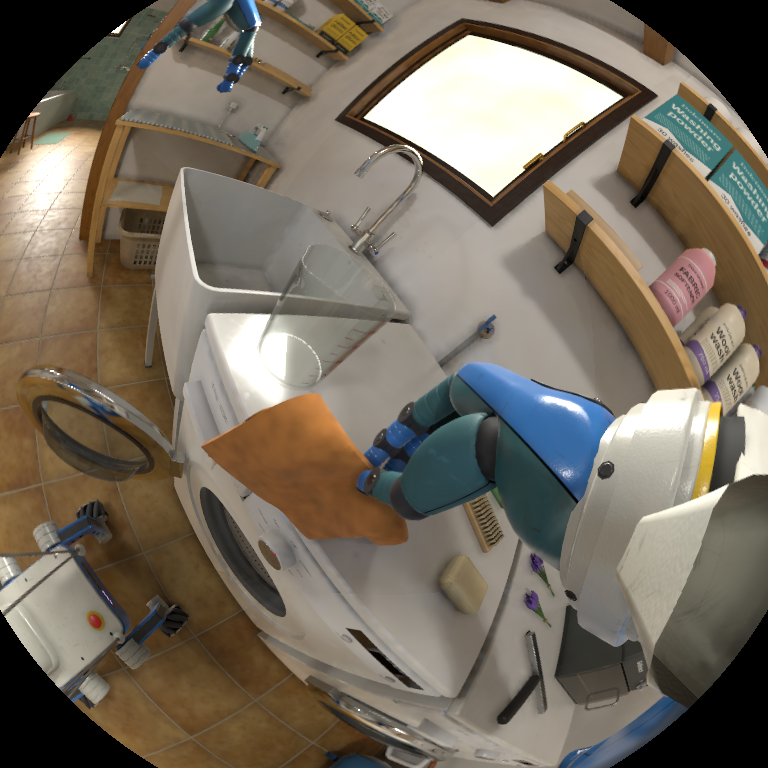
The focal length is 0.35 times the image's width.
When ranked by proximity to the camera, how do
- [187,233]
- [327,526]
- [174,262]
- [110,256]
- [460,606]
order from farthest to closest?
[110,256]
[174,262]
[187,233]
[460,606]
[327,526]

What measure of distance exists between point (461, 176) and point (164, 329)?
945mm

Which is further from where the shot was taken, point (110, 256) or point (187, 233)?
point (110, 256)

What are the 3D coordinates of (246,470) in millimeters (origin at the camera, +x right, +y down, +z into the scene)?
(-97, 61, 165)

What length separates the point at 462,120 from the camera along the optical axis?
60.1cm

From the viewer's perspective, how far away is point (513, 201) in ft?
1.804

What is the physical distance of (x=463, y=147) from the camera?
63.3 centimetres

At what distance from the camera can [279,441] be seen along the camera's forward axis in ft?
0.493

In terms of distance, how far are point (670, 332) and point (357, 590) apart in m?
0.587

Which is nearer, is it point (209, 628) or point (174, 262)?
point (174, 262)

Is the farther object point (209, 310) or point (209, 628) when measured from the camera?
point (209, 628)

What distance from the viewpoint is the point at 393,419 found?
42.6 centimetres

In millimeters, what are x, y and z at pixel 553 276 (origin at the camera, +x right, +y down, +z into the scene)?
(430, -273, 549)

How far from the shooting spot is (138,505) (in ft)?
1.919

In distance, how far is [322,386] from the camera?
359 mm

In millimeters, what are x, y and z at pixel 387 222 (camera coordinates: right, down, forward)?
(12, -535, 779)

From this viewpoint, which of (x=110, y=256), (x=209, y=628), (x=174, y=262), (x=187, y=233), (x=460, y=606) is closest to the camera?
(x=460, y=606)

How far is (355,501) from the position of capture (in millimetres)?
166

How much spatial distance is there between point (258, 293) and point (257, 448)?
29.2 centimetres

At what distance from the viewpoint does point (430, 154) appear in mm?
687

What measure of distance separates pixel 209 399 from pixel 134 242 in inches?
57.48

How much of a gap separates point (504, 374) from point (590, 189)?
79.2cm

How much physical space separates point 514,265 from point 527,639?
33.34 inches
